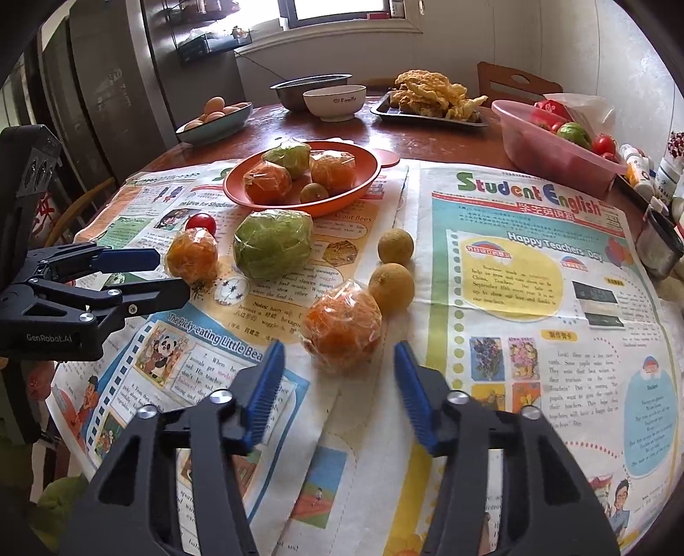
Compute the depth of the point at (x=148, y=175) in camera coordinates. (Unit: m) 0.371 metres
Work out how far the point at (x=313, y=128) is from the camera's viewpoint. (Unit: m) 0.391 metres
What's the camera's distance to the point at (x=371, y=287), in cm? 13.5 centimetres
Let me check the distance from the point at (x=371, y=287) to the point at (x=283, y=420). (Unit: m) 0.080 metres
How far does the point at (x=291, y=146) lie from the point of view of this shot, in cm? 22.9 centimetres
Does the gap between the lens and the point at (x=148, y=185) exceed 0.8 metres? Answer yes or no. no
